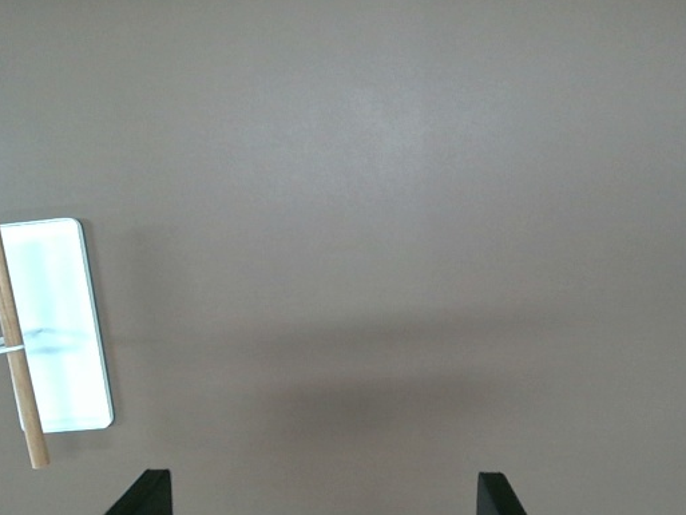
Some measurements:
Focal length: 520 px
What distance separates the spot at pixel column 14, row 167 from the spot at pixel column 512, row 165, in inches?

Roughly 21.1 in in a straight line.

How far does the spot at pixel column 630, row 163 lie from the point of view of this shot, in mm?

About 532 mm from the camera.

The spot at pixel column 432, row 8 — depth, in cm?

That's 53.1 cm.

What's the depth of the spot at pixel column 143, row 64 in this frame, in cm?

The depth is 55.6 cm.

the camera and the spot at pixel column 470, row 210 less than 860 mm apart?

Yes.

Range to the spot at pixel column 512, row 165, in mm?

Depth: 540 mm.

